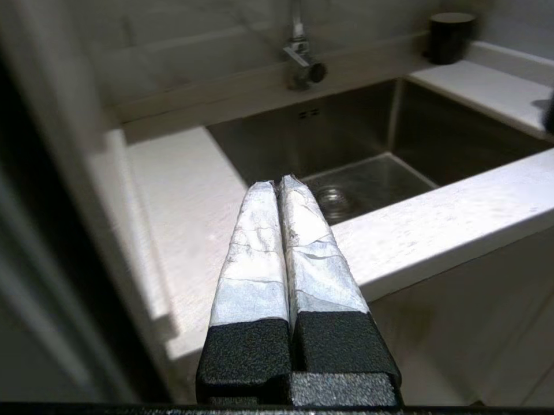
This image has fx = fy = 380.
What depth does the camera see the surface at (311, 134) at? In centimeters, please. Roughly 89.4 cm.
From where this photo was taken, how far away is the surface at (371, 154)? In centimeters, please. Roughly 100.8 cm.
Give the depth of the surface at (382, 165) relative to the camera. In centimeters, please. Roughly 99.3 cm.
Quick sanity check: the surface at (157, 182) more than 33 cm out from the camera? Yes.
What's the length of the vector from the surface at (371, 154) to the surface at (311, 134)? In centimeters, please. Roughly 20.4 cm.
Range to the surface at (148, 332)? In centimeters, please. Roughly 34.2 cm.
